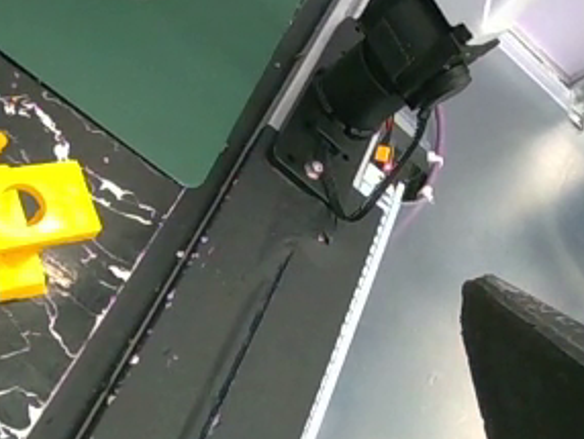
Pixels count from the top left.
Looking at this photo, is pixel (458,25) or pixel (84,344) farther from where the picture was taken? It's pixel (458,25).
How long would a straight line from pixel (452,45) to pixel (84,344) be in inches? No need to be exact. Roughly 12 in in a straight line.
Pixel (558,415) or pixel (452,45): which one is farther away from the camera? Pixel (452,45) is farther.
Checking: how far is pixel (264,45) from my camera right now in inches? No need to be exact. That's 25 in.
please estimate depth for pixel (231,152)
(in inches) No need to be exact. 23 in.
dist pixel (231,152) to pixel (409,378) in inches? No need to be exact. Just about 8 in.
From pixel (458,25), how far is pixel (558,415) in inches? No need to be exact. Looks like 18 in.
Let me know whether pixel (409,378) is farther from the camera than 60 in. no
